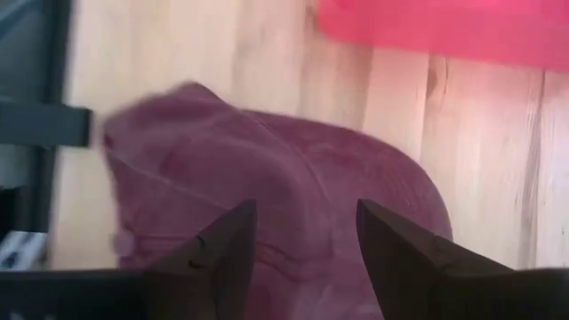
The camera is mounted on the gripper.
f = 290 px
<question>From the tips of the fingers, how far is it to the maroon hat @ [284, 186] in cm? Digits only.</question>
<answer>6</answer>
